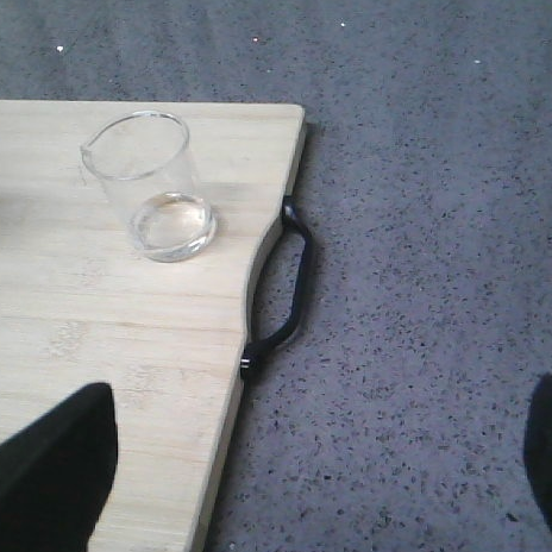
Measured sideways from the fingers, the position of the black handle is 3.1 centimetres left.
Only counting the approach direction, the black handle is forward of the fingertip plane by 13.7 centimetres.
